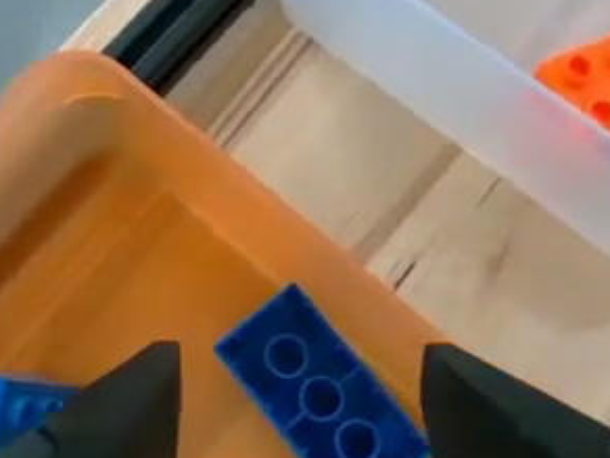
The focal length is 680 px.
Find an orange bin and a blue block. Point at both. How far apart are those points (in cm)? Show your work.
Orange bin: pixel (86, 241), depth ≈ 23.5 cm
Blue block: pixel (326, 402), depth ≈ 20.2 cm
Offset in the image plane ≈ 9.3 cm
Depth offset = 23.5 − 20.2 = 3.3 cm
Distance = √(offset in the image plane² + depth offset²) = √(9.3² + 3.3²) = 9.9 cm
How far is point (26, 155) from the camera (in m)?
0.206
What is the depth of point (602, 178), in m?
0.185
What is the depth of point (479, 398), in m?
0.086
